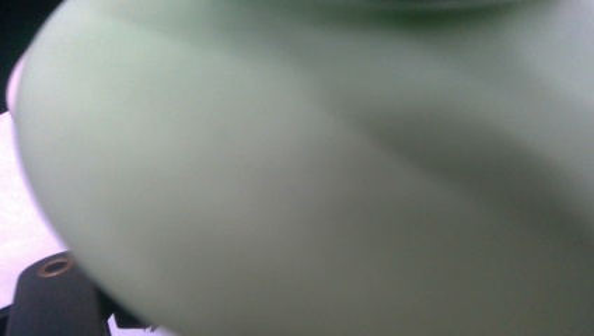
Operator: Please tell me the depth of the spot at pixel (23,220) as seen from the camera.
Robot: Approx. 10.1 inches
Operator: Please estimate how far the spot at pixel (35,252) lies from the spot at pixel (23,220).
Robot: Approx. 1.4 inches
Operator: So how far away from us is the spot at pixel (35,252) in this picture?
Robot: Approx. 9.5 inches
